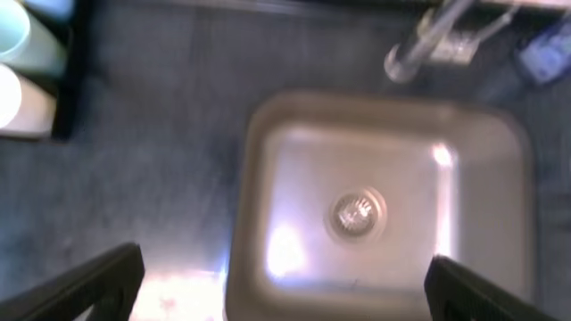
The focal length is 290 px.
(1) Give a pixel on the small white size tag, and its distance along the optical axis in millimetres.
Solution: No small white size tag in this image.
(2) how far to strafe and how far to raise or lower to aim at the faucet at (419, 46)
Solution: 171 mm right / 31 mm up.
